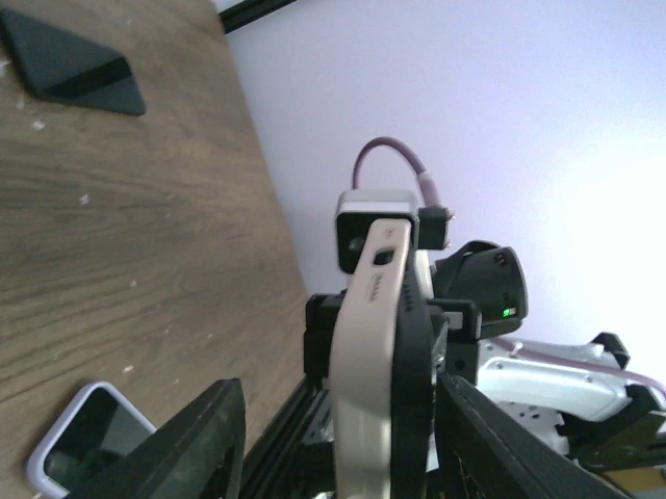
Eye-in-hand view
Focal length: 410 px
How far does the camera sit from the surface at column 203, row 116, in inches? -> 23.8 in.
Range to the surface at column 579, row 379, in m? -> 0.373 m.
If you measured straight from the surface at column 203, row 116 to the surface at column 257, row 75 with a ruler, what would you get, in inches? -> 11.1 in.
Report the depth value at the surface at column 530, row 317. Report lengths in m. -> 0.764 m.
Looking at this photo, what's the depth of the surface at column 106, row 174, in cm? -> 38.7 cm.
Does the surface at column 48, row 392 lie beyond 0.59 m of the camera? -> No.
